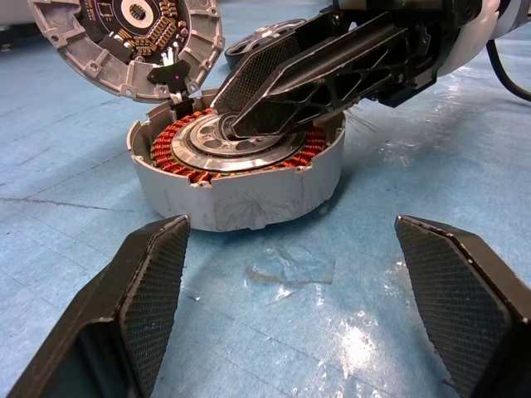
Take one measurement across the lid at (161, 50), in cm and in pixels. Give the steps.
Physical size ≈ 7.9 cm
Edges: (58, 50), (221, 50)
Size in the image = 221 − 58 = 163 px
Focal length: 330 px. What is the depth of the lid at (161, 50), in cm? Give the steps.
Depth = focal length × physical size / size in the image = 330 × 7.9 / 163 = 16.0 cm
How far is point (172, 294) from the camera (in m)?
0.092
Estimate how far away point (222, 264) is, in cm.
12.4
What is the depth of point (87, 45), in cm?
14.5
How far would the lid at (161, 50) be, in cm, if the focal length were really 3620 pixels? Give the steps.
Depth = focal length × physical size / size in the image = 3620 × 7.9 / 163 = 175.4 cm
